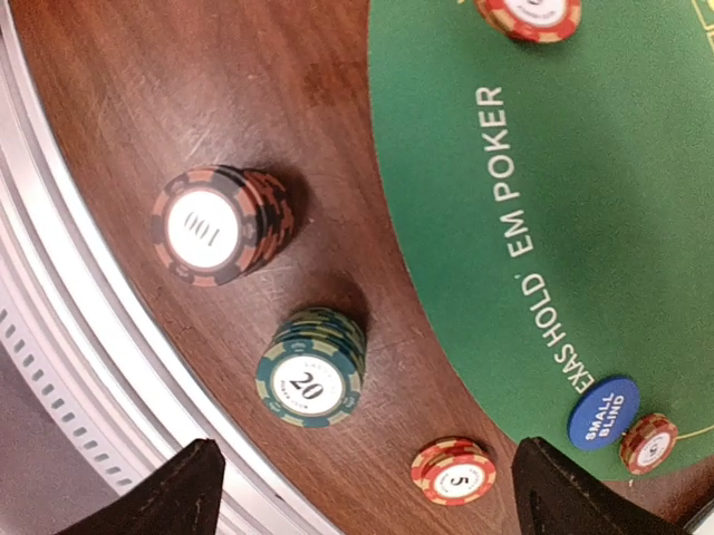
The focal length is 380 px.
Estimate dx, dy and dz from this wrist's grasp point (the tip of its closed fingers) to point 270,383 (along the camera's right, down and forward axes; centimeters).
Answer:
(-3.6, -1.0, 4.2)

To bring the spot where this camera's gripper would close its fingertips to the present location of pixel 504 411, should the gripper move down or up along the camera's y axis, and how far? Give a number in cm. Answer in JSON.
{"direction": "down", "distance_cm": 1.8}

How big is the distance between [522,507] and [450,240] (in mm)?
102

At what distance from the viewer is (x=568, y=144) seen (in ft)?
0.45

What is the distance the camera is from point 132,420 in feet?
0.57

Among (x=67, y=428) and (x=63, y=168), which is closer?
(x=63, y=168)

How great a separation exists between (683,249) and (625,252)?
0.144 ft

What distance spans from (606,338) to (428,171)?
0.401 ft

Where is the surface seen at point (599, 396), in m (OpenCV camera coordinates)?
(0.125, 0.069, 0.164)

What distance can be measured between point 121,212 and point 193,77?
6.9 centimetres

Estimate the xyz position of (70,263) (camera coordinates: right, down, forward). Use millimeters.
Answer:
(-149, -1, 154)

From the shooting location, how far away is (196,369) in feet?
0.55

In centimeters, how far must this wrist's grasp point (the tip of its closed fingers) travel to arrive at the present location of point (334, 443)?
9.3

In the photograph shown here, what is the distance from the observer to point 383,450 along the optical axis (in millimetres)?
178

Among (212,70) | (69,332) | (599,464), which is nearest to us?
(212,70)

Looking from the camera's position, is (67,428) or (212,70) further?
(67,428)

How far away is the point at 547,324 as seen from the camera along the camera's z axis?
15.8 cm

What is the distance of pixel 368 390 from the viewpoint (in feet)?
0.55

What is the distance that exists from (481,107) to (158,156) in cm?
13.6

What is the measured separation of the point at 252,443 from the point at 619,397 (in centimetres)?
19.9

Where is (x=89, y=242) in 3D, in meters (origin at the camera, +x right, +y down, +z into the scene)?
(-0.133, -0.011, 0.152)

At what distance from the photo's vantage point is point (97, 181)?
0.14 m

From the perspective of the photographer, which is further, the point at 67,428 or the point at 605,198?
the point at 67,428

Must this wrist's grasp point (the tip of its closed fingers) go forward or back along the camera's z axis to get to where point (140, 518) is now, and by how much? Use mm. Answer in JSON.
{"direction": "back", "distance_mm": 38}

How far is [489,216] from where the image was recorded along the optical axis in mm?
146

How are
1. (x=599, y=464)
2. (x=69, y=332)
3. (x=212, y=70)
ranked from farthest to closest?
(x=599, y=464) > (x=69, y=332) > (x=212, y=70)

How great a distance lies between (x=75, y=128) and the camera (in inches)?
5.45
